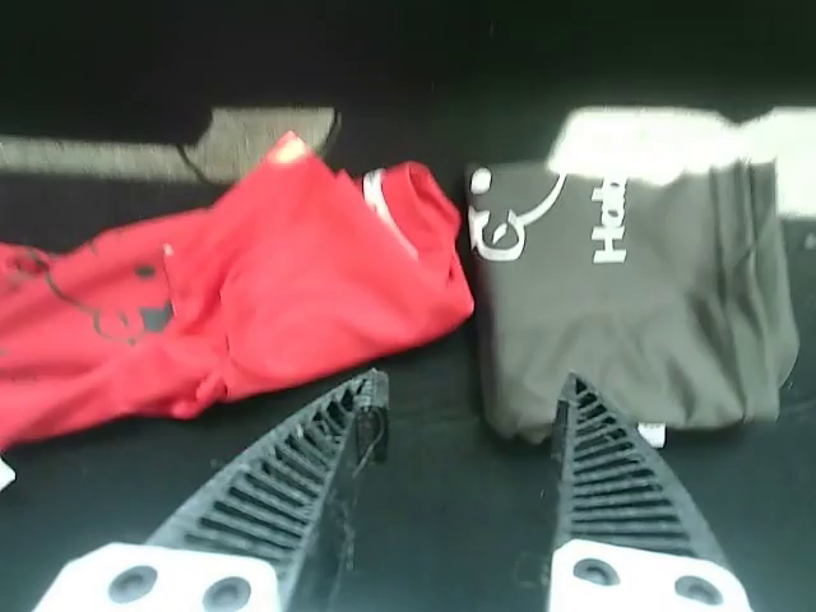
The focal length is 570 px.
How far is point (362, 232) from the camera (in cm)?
31.9
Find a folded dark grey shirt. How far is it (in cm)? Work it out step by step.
Position in the image: (625, 293)
Edge pixels: (477, 306), (788, 282)
Apparent size = sqrt((788 - 477)^2 + (306 - 282)^2) = 312 px
True size ≈ 17.3 cm
Depth = focal length * true size / apparent size = 570 * 17.3 / 312 = 31.6 cm
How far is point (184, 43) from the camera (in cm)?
37.1
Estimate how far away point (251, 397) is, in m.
0.324
